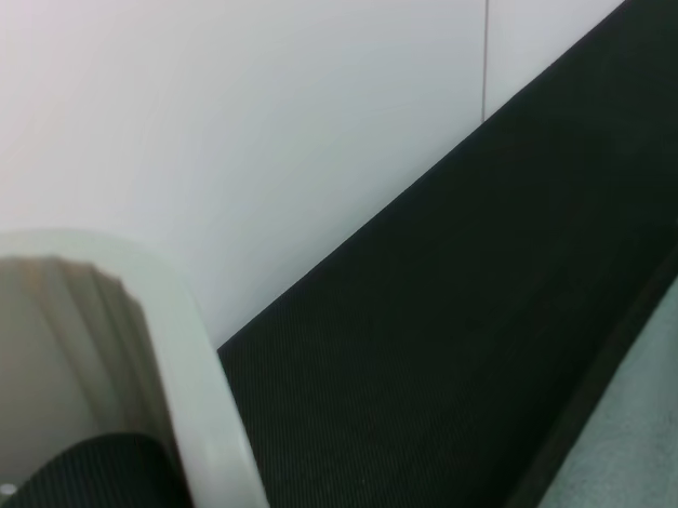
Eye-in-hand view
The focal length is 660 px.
The depth of the surface at (363,389) is 378 millimetres.
The depth of the surface at (303,424) is 364 millimetres.
The depth of the surface at (409,26) is 474 millimetres.
